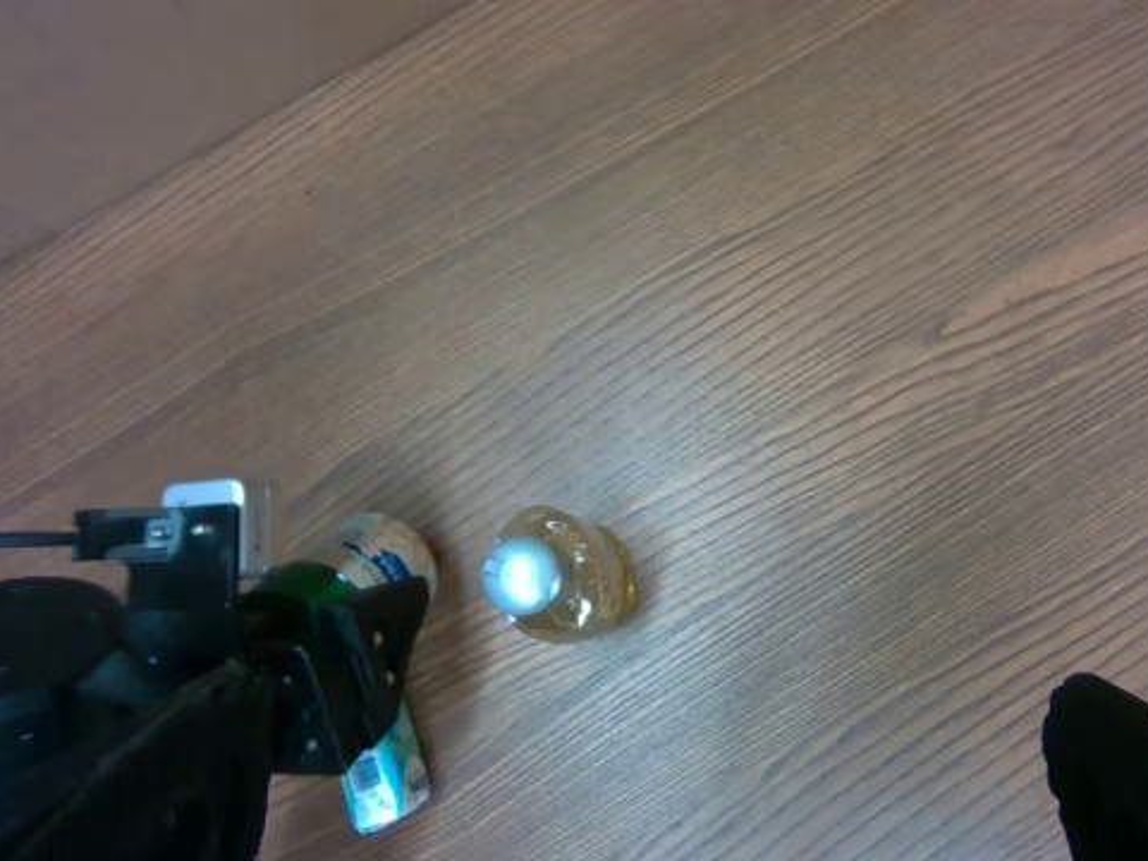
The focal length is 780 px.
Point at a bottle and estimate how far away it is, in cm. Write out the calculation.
Pixel: (558, 577)
Endpoints: (535, 634), (590, 524)
Apparent span = √((590 − 535)² + (634 − 524)²) = 123 px
Physical span ≈ 6.0 cm
Depth = focal length × physical span ÷ apparent span = 780 × 6.0 ÷ 123 = 38.0 cm
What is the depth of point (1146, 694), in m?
0.421
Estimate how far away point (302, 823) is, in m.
0.444
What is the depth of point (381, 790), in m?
0.395
